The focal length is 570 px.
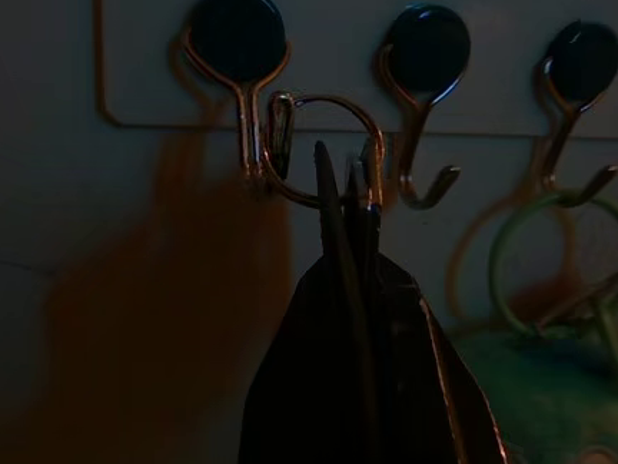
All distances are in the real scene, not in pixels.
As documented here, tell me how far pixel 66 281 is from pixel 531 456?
116 millimetres

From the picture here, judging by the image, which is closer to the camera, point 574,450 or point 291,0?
point 291,0

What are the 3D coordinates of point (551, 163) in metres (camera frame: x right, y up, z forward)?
(0.063, 0.018, 0.148)

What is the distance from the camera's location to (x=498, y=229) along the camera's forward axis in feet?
0.501

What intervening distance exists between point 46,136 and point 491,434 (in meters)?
0.094

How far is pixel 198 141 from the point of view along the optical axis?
0.392ft

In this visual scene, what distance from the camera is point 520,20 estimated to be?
130 mm

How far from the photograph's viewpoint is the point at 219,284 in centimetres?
13.4

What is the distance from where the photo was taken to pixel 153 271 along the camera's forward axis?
12.8 centimetres

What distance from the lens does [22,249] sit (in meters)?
0.118

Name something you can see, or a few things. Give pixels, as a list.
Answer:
- silver key ring (329, 151)

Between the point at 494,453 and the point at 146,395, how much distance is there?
94 mm

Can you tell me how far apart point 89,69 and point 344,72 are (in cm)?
5.2

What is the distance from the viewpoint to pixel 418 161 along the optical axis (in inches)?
5.39

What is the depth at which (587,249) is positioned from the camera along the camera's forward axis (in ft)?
0.545

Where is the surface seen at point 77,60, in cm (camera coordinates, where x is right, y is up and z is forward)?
(-4.4, 3.3, 10.7)

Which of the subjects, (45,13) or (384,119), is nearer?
(45,13)
